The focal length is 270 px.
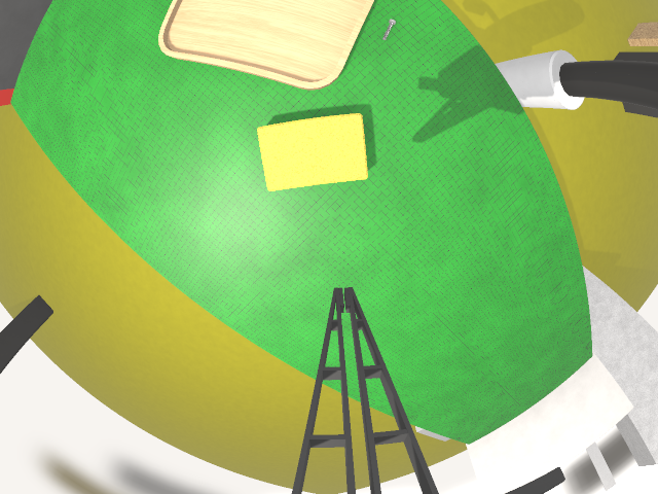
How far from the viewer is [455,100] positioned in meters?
0.26

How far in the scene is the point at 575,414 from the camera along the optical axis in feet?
1.54

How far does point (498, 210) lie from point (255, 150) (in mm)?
330

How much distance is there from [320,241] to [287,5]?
0.29 m

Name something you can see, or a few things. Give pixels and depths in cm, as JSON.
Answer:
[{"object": "bolt", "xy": [389, 28], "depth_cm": 22.2}, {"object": "sponge", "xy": [314, 151], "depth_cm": 26.1}]

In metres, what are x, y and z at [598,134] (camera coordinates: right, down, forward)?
(1.821, -0.760, 1.025)

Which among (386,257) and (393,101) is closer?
(393,101)

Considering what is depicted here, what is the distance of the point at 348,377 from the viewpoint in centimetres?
46.1

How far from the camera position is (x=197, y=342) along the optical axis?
1.67 m

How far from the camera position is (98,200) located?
30.2 cm

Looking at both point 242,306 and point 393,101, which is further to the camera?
point 242,306

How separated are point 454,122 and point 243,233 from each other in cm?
29.9

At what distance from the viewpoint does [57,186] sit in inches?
44.49

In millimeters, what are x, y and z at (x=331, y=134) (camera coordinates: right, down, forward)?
(3, -113, 253)

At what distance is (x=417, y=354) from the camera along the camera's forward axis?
43.9cm

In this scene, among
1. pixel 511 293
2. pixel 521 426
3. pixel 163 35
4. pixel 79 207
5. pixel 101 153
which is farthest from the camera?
pixel 79 207

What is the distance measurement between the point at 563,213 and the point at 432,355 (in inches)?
13.64

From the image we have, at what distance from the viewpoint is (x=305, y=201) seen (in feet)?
1.04
